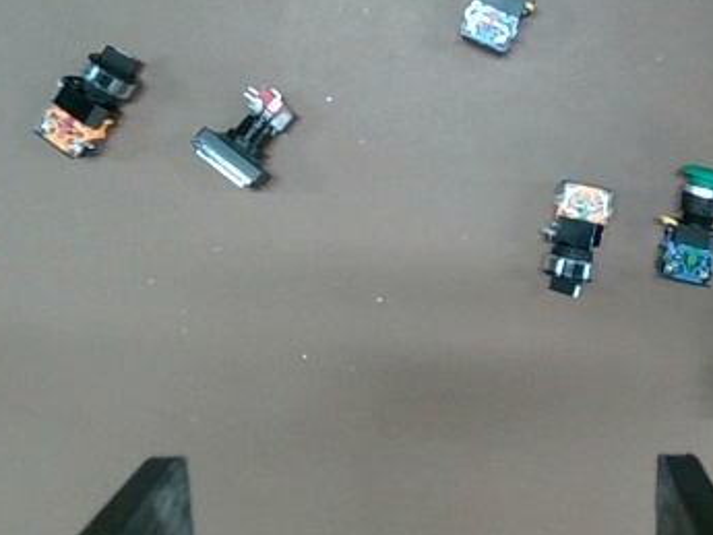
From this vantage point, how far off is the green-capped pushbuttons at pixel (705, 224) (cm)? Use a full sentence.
The green-capped pushbuttons at pixel (705, 224) has a depth from the camera of 51.9 cm.

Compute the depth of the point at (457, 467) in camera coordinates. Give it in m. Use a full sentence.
The distance from the camera to the point at (457, 467) is 0.588 m.

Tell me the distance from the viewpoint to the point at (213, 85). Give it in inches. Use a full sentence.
The z-distance from the camera to the point at (213, 85) is 22.4 in.

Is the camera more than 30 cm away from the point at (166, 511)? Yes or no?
No

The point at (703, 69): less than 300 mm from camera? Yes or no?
No

